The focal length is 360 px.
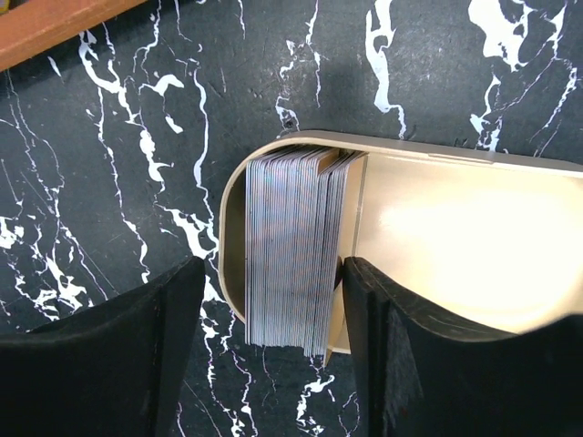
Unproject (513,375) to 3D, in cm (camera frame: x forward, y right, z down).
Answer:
(4.5, 2.8, 1.9)

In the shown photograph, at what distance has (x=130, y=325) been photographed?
7.6 cm

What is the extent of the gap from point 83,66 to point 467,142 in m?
0.201

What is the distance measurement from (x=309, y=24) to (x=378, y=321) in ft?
0.460

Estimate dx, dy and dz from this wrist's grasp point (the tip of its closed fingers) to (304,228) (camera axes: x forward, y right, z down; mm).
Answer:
(-11, 13, -14)

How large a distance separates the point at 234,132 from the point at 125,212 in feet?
0.275

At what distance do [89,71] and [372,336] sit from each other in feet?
0.623

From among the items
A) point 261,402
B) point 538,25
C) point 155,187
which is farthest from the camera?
point 261,402

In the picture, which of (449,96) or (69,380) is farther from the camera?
(449,96)

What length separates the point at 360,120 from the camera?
0.586ft

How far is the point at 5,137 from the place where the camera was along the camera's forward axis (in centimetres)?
20.4

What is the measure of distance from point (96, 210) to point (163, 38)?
0.350 ft

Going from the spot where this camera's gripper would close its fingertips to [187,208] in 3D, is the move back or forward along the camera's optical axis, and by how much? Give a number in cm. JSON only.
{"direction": "forward", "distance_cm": 5.7}

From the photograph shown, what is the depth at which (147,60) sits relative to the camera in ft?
0.592

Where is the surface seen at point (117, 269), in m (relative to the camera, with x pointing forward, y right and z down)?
(0.227, -0.111, 0.031)

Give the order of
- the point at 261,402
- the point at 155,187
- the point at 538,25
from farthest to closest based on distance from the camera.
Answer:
1. the point at 261,402
2. the point at 155,187
3. the point at 538,25

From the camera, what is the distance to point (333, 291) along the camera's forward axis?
15.0 centimetres

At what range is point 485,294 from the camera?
197mm

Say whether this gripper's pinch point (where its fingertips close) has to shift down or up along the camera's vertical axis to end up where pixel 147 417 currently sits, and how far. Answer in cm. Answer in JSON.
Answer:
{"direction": "down", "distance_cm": 2.9}

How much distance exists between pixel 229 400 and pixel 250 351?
4.8 cm

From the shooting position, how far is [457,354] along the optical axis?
52 millimetres

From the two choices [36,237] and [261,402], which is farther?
[261,402]

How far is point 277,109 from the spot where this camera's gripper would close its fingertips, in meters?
0.080

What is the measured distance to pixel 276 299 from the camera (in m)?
0.151

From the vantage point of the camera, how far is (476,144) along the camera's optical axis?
0.578 ft

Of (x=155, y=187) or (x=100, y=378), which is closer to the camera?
(x=100, y=378)

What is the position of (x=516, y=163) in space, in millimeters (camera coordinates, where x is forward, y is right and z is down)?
(144, 91, -24)
